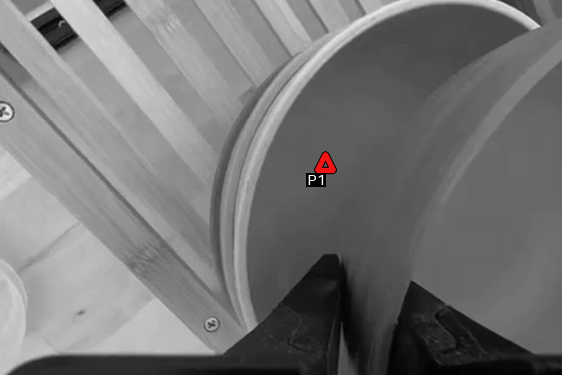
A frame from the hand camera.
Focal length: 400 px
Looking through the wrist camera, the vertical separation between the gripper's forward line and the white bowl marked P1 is 12 mm up.
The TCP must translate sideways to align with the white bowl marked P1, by 6 mm to the left.
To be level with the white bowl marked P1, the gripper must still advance 73 mm.
